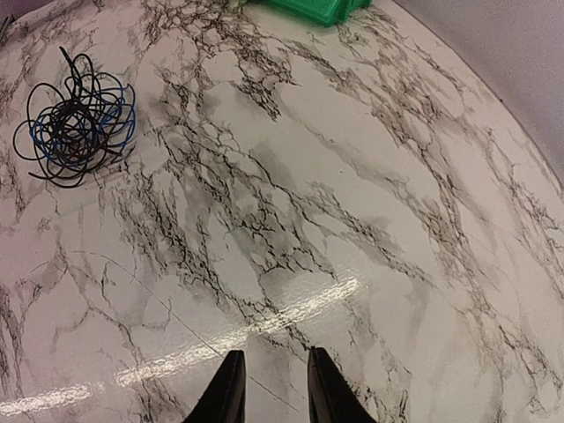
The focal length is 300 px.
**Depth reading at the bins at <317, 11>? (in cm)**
It's 31.8 centimetres away.

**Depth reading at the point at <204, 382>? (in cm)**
It's 18.0 centimetres away.

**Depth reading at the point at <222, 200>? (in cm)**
It's 23.8 centimetres away.

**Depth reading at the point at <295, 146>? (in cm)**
It's 26.4 centimetres away.

